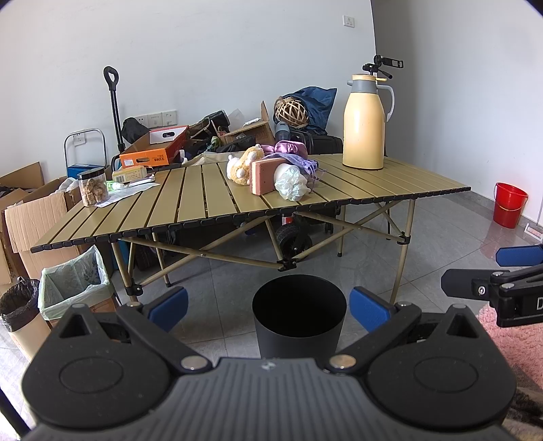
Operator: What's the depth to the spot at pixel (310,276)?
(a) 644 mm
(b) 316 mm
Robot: a
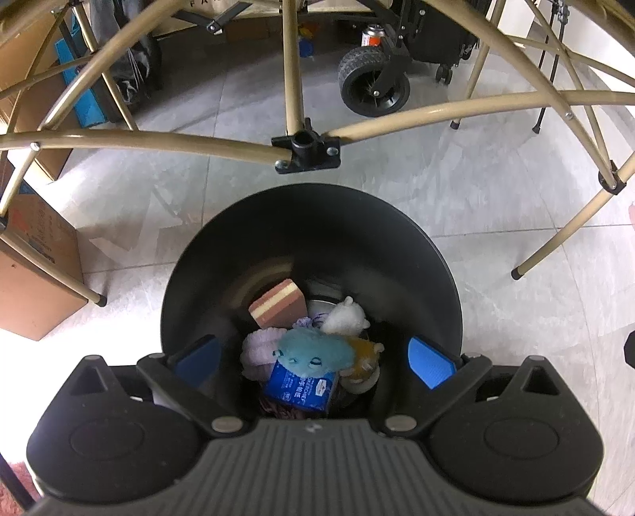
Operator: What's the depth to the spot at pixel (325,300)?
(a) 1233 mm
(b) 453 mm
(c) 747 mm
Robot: b
